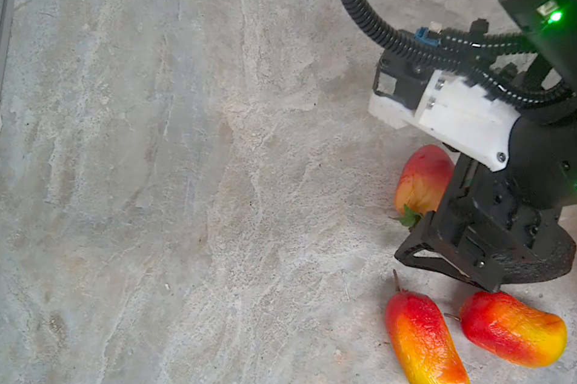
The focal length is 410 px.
(1) Width across the red mango at (514, 331), please.
Solution: 4.3 cm wide.
(2) What depth would a depth sensor at the camera report for the red mango at (514, 331)?
Solution: Approximately 31.2 cm.
